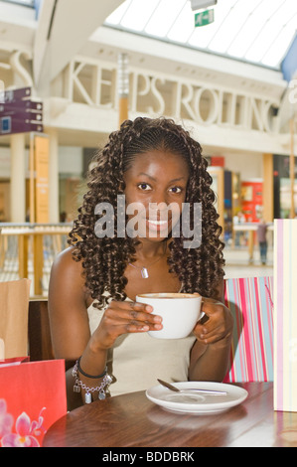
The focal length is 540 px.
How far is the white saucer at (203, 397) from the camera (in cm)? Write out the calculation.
Opposite edges: (145, 395), (248, 395)
Actual size across the line of sight: about 16.1 cm
Size in the image = 248 - 145 = 103 px
Depth = focal length * actual size / size in the image = 540 * 16.1 / 103 = 84.4 cm
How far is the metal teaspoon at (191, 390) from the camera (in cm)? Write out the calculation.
Opposite edges: (157, 381), (226, 394)
Actual size across the line of sight: about 11.5 cm
Size in the image = sqrt((226 - 157)^2 + (394 - 381)^2) = 70 px
Depth = focal length * actual size / size in the image = 540 * 11.5 / 70 = 88.7 cm
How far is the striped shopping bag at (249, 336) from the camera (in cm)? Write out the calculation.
Opposite edges: (249, 277), (250, 381)
Actual size across the line of sight: about 31.2 cm
Size in the image = sqrt((250 - 249)^2 + (381 - 277)^2) = 104 px
Depth = focal length * actual size / size in the image = 540 * 31.2 / 104 = 162.0 cm
